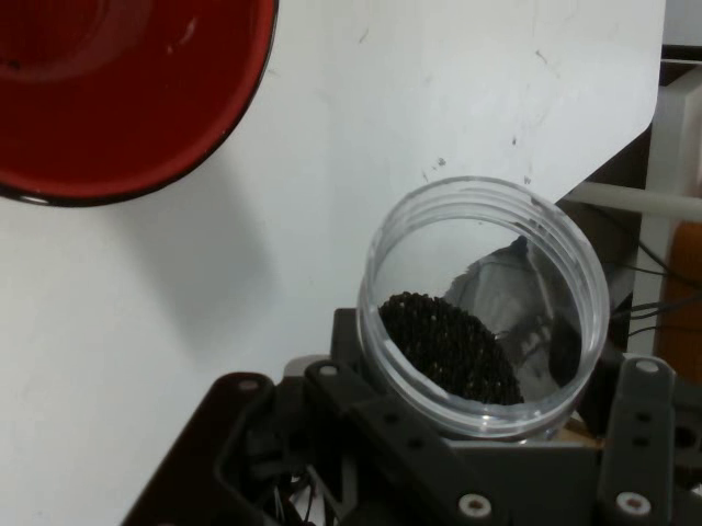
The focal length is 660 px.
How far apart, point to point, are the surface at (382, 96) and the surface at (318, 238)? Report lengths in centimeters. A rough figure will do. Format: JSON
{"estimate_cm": 10}
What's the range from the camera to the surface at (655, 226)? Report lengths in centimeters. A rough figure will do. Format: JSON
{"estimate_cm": 121}
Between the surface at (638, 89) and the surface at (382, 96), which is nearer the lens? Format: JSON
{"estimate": "surface at (382, 96)"}
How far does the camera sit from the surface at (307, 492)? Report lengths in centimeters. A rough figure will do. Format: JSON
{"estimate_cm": 76}
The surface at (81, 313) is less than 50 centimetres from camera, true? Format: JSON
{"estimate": true}
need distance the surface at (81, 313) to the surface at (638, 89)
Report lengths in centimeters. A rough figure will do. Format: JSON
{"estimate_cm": 61}
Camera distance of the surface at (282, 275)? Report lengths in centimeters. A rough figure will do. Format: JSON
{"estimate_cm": 38}
